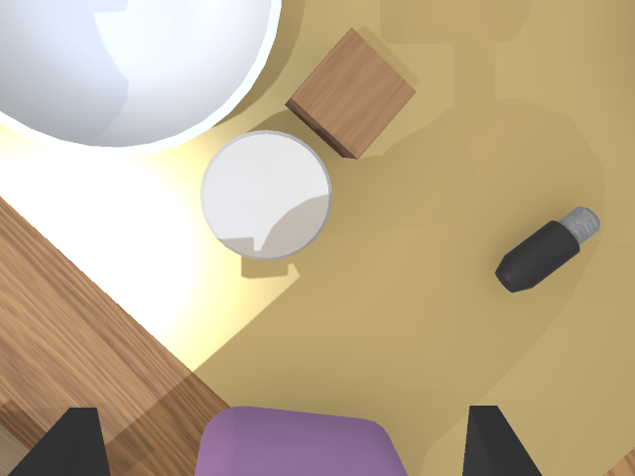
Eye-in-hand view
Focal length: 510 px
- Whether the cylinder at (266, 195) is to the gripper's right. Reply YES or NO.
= NO
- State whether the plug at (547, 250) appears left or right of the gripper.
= right
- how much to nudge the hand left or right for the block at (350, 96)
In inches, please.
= right by 0.6
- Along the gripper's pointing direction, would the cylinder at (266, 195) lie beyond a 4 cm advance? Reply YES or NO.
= YES
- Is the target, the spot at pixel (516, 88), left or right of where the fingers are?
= right
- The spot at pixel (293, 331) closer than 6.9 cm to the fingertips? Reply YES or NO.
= NO
